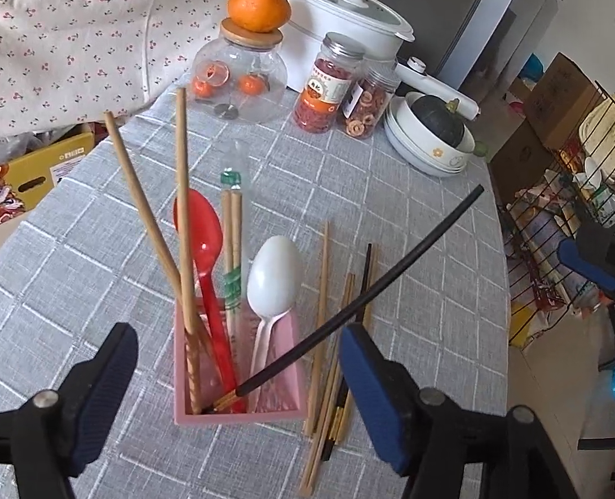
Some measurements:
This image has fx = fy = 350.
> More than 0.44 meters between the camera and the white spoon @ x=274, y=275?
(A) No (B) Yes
A
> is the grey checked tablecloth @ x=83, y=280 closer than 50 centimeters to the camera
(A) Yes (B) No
A
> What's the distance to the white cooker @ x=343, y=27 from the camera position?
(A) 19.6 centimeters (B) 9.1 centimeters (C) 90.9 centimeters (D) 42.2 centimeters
D
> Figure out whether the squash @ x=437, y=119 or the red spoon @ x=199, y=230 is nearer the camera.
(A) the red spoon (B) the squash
A
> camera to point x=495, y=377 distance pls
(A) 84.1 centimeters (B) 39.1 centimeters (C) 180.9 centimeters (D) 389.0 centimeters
B
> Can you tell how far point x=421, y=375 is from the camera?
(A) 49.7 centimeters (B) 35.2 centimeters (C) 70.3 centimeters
B
